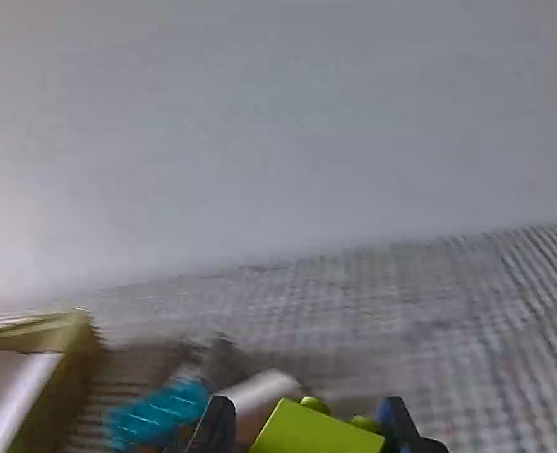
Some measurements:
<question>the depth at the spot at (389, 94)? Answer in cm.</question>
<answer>39.9</answer>
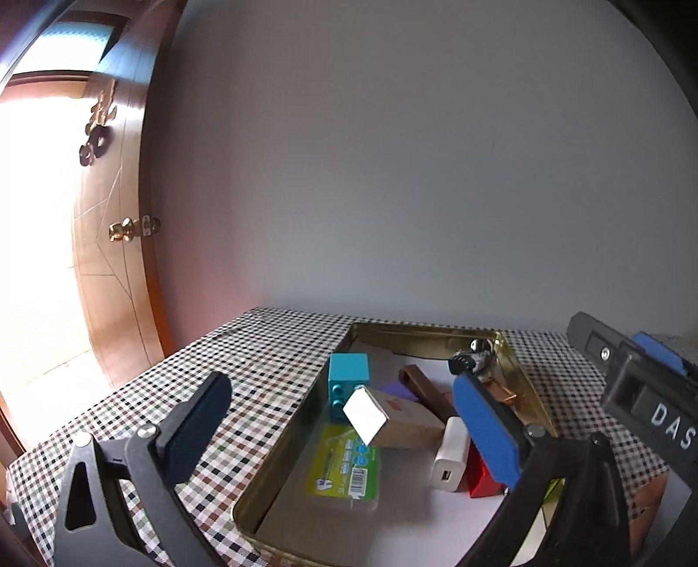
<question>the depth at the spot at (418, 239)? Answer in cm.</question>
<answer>45.6</answer>
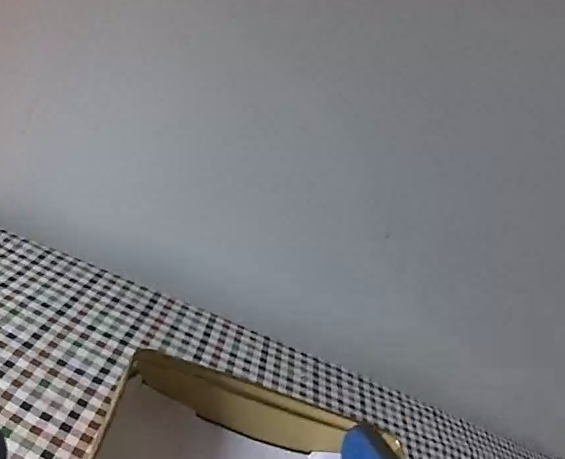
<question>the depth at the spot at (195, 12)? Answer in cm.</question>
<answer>31.6</answer>
